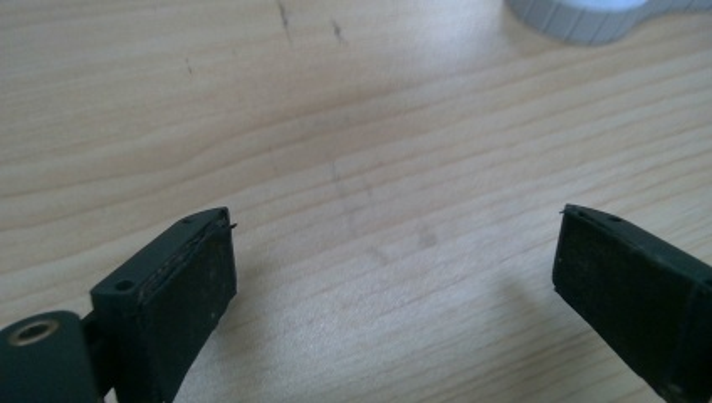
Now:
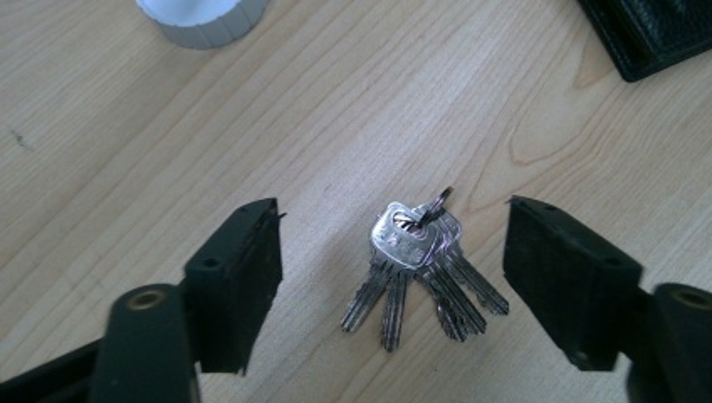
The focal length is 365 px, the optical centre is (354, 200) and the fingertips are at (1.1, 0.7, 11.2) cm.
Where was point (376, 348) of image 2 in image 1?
out of view
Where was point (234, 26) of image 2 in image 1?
[604, 29]
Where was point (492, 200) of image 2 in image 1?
out of view
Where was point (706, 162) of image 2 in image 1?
out of view
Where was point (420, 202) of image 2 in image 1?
out of view
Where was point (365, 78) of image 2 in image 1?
out of view
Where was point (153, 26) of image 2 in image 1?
[507, 3]
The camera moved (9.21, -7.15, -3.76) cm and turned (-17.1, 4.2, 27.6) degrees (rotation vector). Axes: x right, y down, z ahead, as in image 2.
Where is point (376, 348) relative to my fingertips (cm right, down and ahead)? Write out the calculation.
Same point in image 1: out of view, so can't triangulate
Depth by eye ~ 13.7 cm
Right of the camera = (x - centre x) * depth / focal length = (376 - 354) * 13.7 / 365 = 0.8 cm
Down from the camera = (y - centre y) * depth / focal length = (348 - 200) * 13.7 / 365 = 5.6 cm
From the fingertips = (right, down, depth) - fingertips = (0.8, 5.6, 13.7) - (1.1, 0.7, 11.2) = (-0.3, 4.9, 2.5) cm
If I closed now, would that point be between the fingertips? no
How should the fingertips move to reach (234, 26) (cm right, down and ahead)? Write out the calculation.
Same point in image 1: (604, 29)
Lens distortion: small
Corrected for the turn = (604, 29) rotated by (17.1, -4.2, -27.6) degrees = (470, -240)
Shift in y = -240 - 26 = -266 px
Pixels from centre = -240 - 200 = -440 px
Depth = (focal length * move down - pixels from centre * move ahead) / shift = (365 * (-7.15) - (-440) * (-3.76)) / (-266) = (-2609.75 - 1654.4) / (-266) = -4264.15 / (-266) = 16.0 cm
Right of the camera = (x - centre x) * depth / focal length = (234 - 354) * 16.0 / 365 = -5.3 cm
Down from the camera = (y - centre y) * depth / focal length = (26 - 200) * 16.0 / 365 = -7.6 cm
From the fingertips = (right, down, depth) - fingertips = (-5.3, -7.6, 16.0) - (1.1, 0.7, 11.2) = (-6.4, -8.3, 4.8) cm
If I closed now, would that point be between the fingertips? no
